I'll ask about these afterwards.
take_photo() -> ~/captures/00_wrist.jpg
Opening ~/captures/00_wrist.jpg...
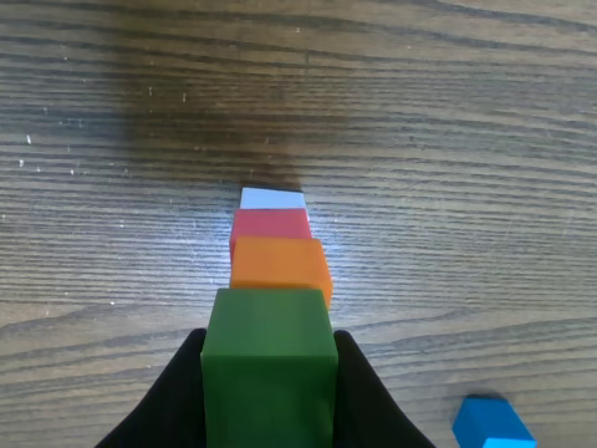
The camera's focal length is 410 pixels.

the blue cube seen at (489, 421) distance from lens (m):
0.217
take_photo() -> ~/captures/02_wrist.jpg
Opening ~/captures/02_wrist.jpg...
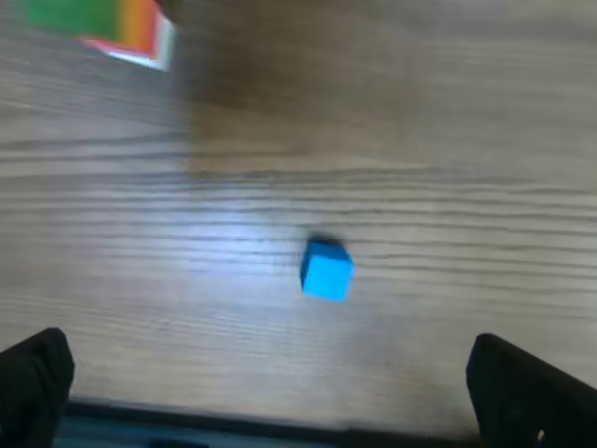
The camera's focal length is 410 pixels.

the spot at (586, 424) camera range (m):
0.068
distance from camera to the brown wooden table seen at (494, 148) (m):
0.257
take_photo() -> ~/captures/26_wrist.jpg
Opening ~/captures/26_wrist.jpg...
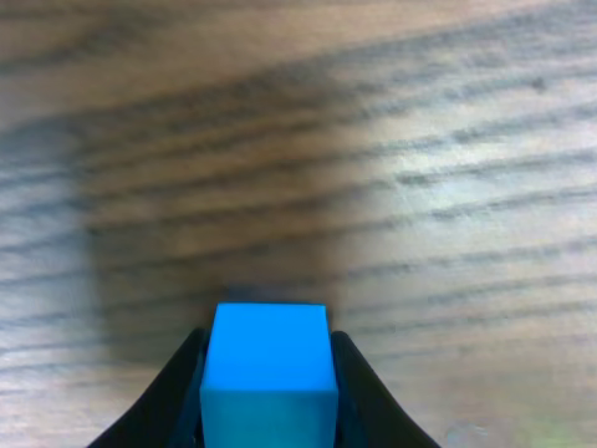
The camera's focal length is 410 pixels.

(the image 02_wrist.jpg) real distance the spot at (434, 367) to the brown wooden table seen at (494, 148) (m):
0.156
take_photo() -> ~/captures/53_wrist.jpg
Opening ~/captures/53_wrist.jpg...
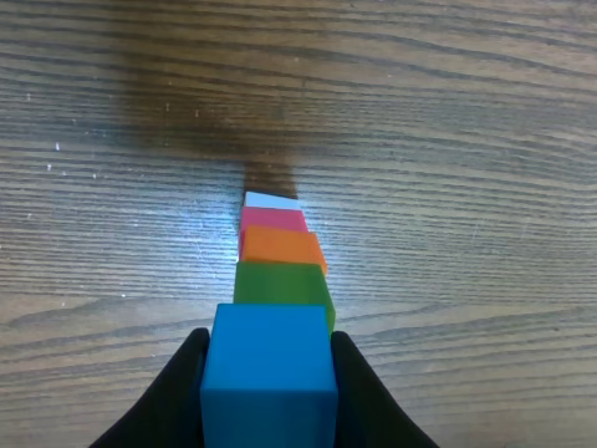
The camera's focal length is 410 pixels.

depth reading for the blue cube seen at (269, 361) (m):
0.080
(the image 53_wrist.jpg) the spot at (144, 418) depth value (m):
0.063
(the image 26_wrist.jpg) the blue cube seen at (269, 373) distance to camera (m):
0.075
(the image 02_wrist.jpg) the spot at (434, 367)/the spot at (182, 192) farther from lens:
spot at (434, 367)
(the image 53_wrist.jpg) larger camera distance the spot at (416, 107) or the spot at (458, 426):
spot at (458, 426)
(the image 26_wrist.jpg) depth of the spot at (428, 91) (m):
0.078
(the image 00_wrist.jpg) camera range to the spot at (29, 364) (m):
0.198
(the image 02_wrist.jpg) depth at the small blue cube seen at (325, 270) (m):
0.243
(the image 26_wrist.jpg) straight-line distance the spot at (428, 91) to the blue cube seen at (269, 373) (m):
0.060
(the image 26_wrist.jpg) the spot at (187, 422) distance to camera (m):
0.072
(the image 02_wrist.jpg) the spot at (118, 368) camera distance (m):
0.282
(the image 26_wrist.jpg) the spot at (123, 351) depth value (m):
0.100
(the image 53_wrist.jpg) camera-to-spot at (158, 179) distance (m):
0.188
